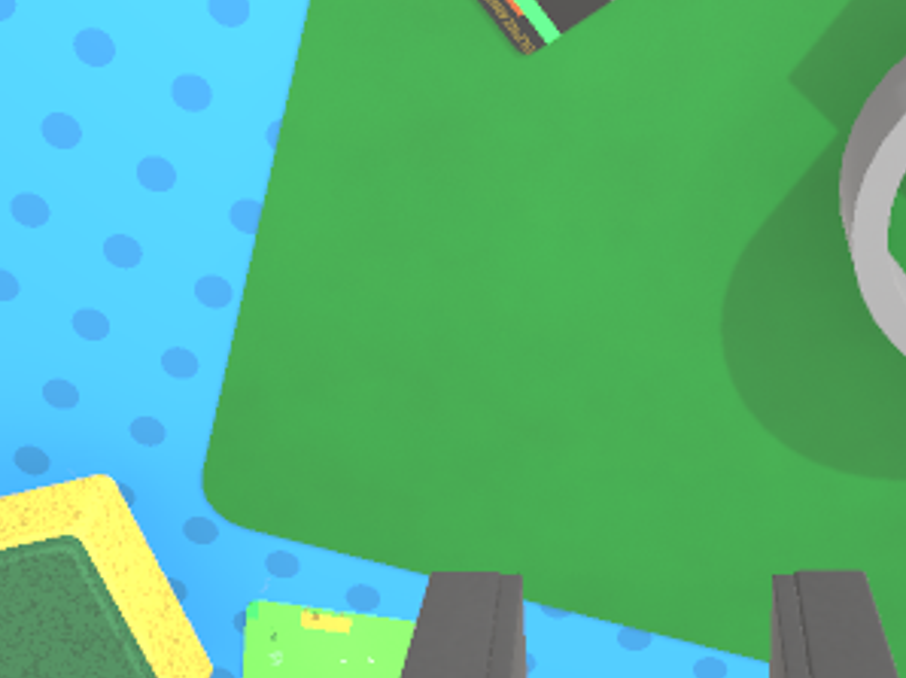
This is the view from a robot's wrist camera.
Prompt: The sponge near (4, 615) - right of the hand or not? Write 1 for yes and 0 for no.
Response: 0

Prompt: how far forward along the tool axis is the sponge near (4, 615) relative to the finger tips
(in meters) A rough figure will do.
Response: Estimated 0.20 m.

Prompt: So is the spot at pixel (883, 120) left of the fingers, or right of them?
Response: Right, I think.

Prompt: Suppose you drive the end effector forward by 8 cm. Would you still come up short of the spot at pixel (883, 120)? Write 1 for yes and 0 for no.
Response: 1

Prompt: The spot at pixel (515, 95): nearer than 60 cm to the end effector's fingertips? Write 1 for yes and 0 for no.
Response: 1

